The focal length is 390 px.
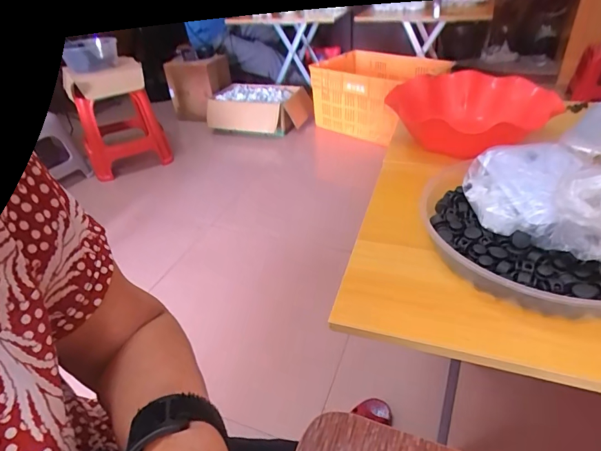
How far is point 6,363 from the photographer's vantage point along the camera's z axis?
0.648 ft

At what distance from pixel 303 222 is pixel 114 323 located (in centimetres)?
152.6

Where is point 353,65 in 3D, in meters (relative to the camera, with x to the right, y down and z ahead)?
(0.285, -0.850, 2.100)

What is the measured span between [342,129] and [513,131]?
1.48 meters

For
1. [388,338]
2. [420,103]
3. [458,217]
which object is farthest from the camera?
[420,103]

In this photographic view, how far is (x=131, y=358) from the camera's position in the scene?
0.27m

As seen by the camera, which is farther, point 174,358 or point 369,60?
point 369,60

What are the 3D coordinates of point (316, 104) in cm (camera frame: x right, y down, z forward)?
(7.8, -60.9, 198.5)

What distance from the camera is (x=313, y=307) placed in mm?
1858

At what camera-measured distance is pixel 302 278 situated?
1.84 m

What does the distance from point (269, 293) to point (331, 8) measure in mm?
1357

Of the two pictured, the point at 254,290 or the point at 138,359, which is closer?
the point at 138,359

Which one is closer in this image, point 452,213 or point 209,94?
point 452,213

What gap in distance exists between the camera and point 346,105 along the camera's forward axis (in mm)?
1909

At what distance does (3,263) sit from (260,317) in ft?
5.96

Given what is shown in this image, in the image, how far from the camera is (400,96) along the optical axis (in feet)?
2.10

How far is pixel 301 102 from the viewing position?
1.97 m

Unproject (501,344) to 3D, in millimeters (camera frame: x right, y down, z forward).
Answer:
(161, 95, 316)

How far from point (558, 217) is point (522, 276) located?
0.198ft

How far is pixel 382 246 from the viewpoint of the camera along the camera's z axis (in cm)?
41.7

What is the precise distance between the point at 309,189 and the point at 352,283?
1401 millimetres

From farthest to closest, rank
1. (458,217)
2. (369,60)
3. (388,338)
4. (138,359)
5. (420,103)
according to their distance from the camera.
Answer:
(369,60) → (420,103) → (458,217) → (388,338) → (138,359)

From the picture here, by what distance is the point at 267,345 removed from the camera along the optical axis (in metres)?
1.96
